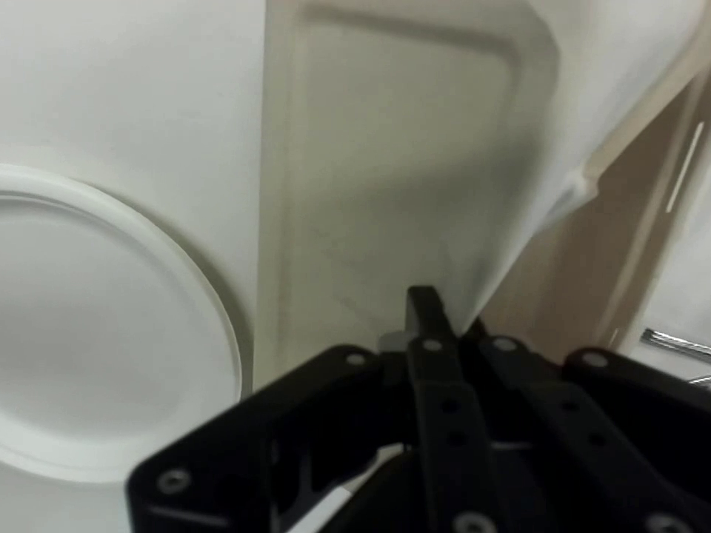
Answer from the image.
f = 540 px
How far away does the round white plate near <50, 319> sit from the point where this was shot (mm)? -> Approximately 321 millimetres.
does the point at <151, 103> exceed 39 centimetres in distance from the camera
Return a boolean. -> False
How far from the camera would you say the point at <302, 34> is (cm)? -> 15.8 centimetres from the camera.
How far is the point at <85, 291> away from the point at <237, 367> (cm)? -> 9.9 centimetres
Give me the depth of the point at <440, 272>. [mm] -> 161 millimetres, roughly.
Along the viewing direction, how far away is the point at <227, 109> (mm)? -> About 259 millimetres from the camera.
